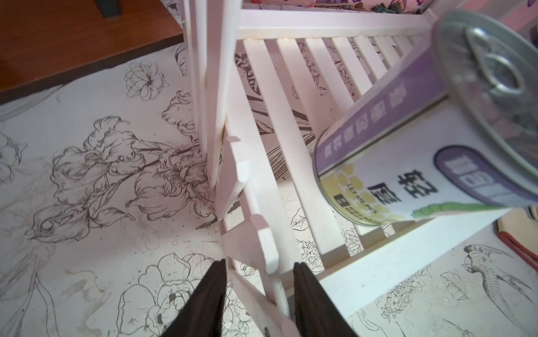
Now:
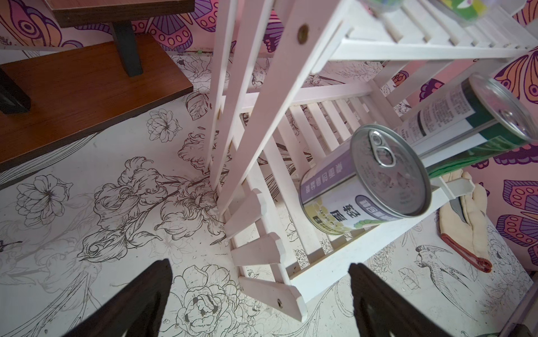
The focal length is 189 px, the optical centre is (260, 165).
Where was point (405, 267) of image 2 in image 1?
[449, 271]
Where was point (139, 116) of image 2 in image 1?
[116, 67]
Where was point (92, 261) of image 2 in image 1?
[44, 241]
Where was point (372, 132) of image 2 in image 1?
[471, 30]
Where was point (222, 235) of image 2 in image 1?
[212, 218]
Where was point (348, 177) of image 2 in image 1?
[426, 107]
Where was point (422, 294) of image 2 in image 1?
[471, 307]
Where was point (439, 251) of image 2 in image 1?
[496, 253]
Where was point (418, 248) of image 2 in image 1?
[467, 248]
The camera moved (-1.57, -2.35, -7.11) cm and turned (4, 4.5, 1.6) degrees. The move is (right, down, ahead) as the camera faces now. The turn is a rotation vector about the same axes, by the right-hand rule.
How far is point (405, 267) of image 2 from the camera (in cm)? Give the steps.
Match in image 1: (449, 271)
Lens distortion: small, but non-square pixels can throw off triangulation
Estimated depth ≈ 36.5 cm
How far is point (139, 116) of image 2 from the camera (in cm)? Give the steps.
Match in image 1: (116, 67)
Lens distortion: small, but non-square pixels can throw off triangulation
Estimated depth ≈ 32.4 cm
